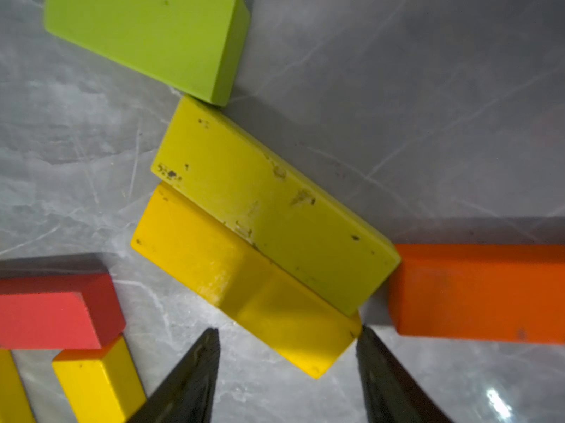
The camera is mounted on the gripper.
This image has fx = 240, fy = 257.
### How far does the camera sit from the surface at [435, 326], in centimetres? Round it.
9 centimetres

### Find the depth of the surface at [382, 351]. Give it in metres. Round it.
0.08 metres

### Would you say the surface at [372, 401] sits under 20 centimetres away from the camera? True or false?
true

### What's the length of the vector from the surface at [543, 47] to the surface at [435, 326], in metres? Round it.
0.09 metres

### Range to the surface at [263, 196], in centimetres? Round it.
8 centimetres

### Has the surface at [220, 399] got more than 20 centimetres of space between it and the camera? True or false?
false

